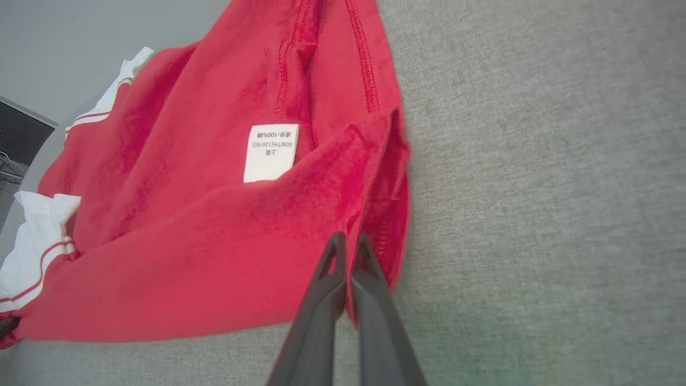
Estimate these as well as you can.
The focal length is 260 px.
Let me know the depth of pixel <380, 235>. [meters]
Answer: Pixel <380, 235> sits 0.109 m from the camera.
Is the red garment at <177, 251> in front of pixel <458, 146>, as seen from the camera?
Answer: No.
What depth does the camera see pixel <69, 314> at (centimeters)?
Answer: The estimated depth of pixel <69, 314> from the camera is 17.5 cm.
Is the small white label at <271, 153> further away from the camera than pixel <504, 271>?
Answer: Yes.
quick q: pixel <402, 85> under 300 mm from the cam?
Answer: Yes.
